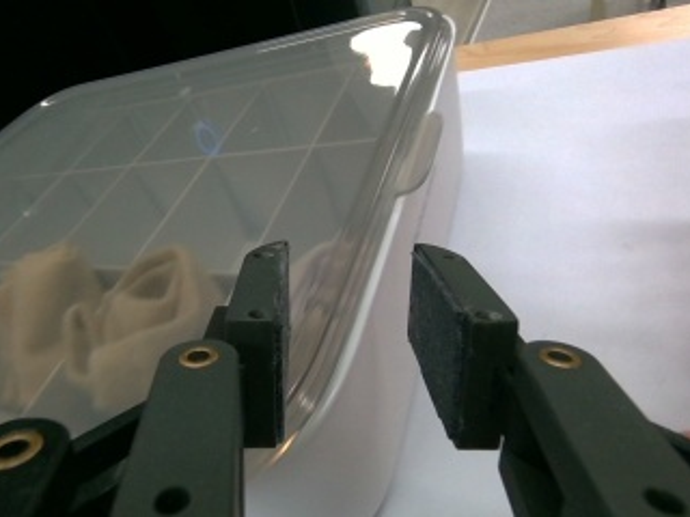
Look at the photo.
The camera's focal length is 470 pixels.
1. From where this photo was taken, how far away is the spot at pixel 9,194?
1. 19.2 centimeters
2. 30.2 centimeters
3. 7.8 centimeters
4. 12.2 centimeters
2
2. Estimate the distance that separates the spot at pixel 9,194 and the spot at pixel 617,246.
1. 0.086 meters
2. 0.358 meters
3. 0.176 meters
2
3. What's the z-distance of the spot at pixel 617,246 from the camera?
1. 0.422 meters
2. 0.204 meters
2
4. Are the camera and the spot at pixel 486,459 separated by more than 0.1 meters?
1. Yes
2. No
1
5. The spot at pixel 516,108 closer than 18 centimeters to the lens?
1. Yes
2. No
2
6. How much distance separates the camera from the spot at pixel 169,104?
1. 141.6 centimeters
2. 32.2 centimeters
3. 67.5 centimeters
2
